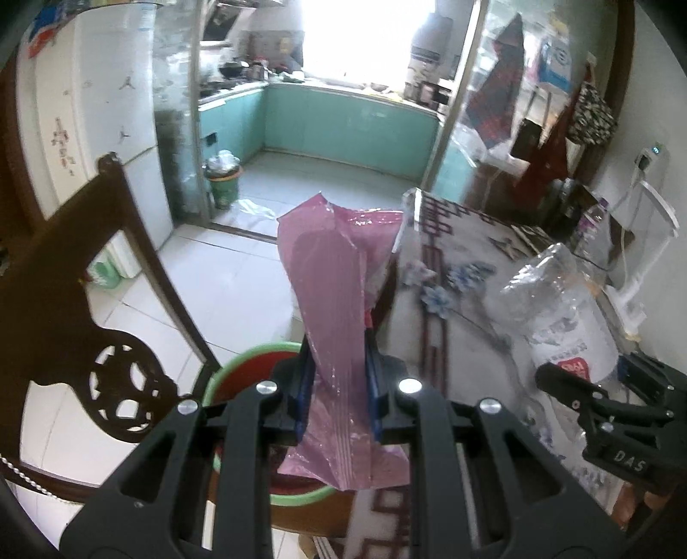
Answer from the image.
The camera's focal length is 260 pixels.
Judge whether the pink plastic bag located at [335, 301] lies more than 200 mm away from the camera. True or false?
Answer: False
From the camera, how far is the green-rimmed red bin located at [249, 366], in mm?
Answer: About 382 mm
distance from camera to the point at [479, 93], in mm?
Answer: About 761 mm
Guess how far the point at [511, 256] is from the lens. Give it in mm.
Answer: About 555 mm
